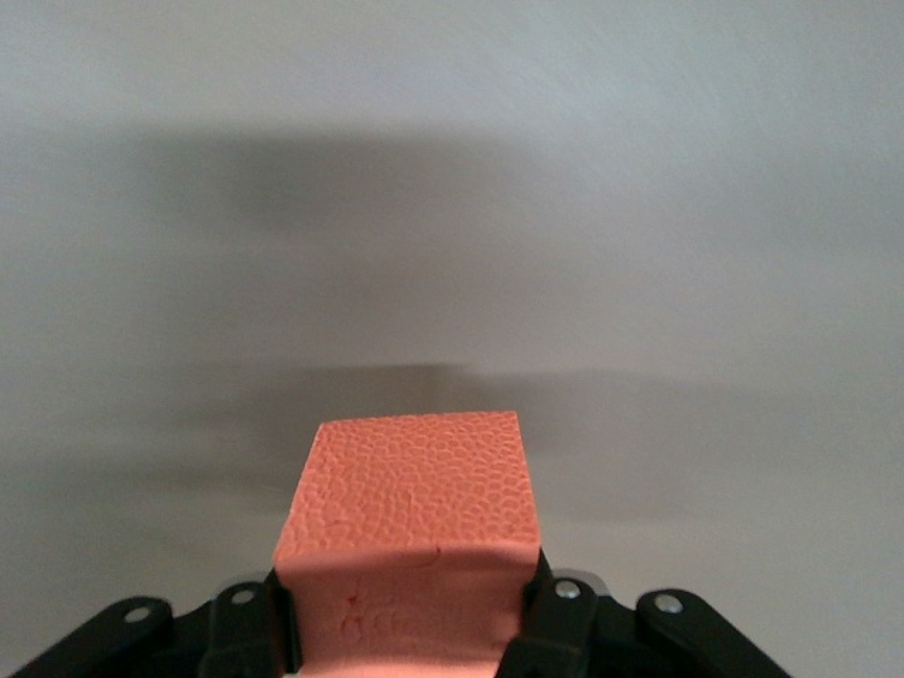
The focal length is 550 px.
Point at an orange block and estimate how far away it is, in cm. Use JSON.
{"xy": [406, 557], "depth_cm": 11.1}
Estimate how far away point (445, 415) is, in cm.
16.0
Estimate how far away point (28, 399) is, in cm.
21.6
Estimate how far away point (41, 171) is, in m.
0.185
